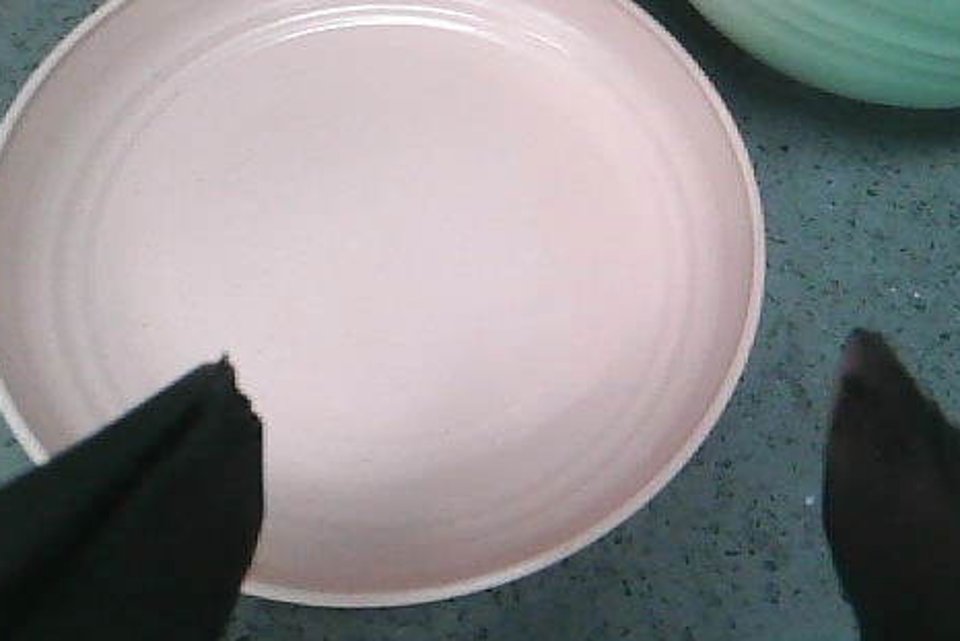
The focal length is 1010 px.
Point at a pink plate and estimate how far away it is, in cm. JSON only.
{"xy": [398, 165], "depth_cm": 29.1}
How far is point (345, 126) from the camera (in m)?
0.295
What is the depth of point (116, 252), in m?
0.264
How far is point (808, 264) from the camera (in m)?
0.297
